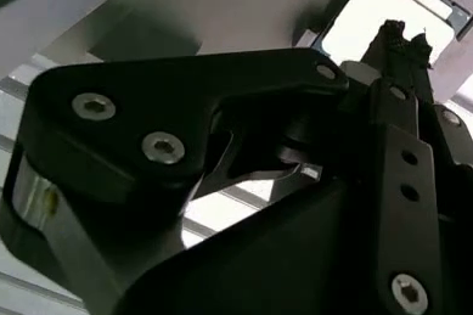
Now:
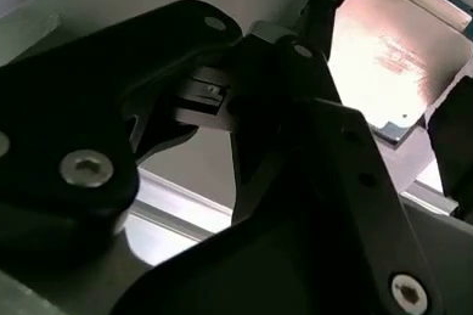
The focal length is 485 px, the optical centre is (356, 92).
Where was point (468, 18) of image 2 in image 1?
[450, 10]
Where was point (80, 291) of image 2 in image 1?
on the gripper
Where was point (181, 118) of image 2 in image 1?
on the gripper
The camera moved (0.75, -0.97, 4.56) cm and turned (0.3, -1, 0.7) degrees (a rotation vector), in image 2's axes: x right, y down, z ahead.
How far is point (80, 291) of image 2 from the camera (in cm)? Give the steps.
In image 1: it moves with the camera, so can't triangulate
Depth by eye ≈ 5.8 cm
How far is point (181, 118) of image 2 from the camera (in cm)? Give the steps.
In image 1: it moves with the camera, so can't triangulate
Depth by eye ≈ 10.8 cm
